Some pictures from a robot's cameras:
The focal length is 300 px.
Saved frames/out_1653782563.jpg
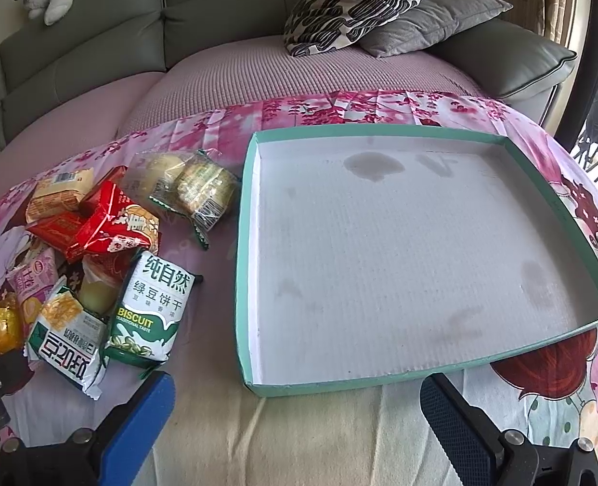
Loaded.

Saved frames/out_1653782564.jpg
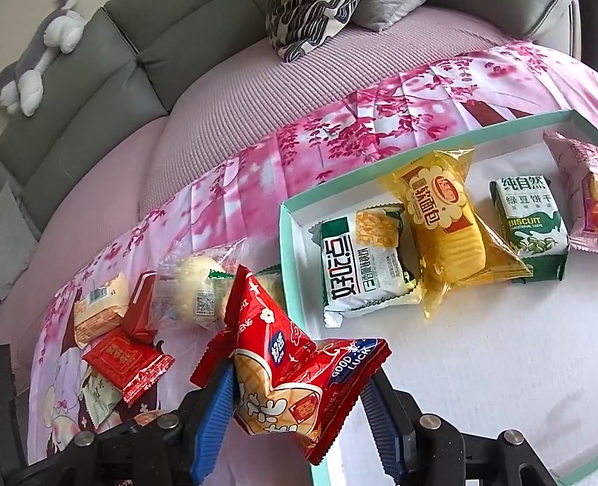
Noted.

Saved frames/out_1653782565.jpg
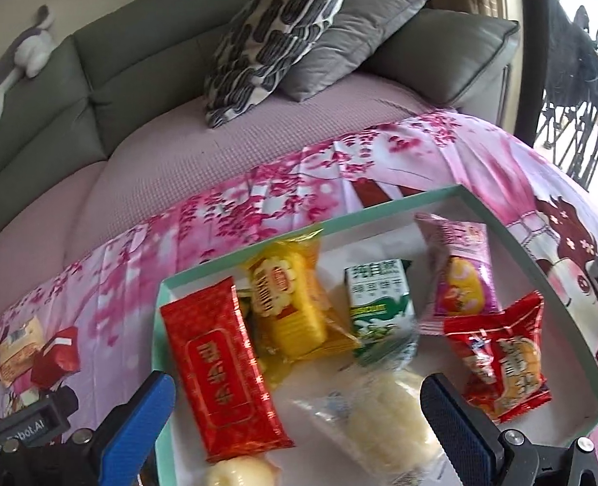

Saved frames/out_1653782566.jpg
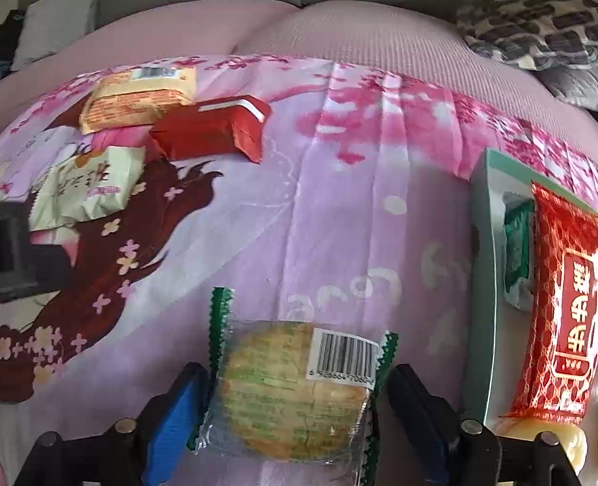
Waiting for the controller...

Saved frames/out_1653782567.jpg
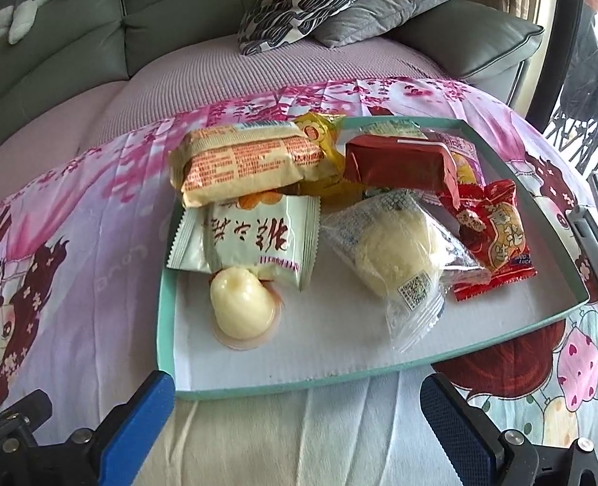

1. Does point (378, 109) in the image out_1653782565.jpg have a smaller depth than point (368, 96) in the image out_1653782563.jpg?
no
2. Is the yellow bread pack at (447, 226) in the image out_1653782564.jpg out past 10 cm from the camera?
yes
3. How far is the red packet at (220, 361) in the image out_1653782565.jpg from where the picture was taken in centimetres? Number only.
17
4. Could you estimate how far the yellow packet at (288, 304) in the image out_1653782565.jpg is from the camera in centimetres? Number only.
18
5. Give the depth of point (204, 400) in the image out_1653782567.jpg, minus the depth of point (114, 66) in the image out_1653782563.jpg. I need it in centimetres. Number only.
-59
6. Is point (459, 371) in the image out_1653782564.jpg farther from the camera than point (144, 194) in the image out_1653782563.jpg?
no
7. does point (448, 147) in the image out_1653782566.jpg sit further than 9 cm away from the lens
yes
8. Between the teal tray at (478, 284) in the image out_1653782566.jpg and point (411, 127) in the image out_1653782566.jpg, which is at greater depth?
point (411, 127) in the image out_1653782566.jpg
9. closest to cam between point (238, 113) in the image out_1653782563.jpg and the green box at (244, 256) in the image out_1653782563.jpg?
green box at (244, 256) in the image out_1653782563.jpg
